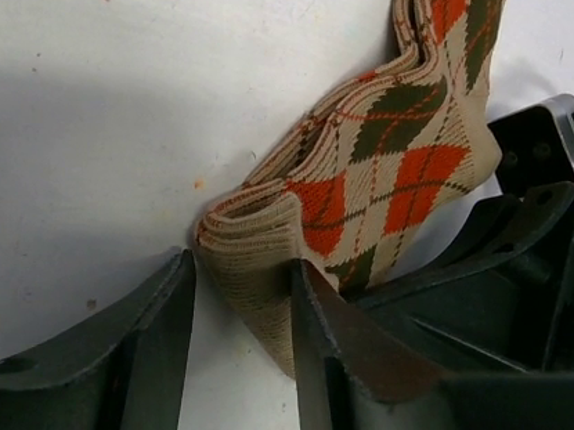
Q: distance camera the spot at (321, 163)
In inches, please. Leave out the unit.
A: 6.8
Q: Let me know the depth of the spot at (306, 94). In inches, please. Leave out the unit.
A: 7.0
Q: Does the spot at (439, 349) lie beyond 6 inches of the camera? (yes/no)
A: Yes
Q: please estimate depth for the spot at (226, 354)
In inches, please. Leave out the unit.
A: 6.7
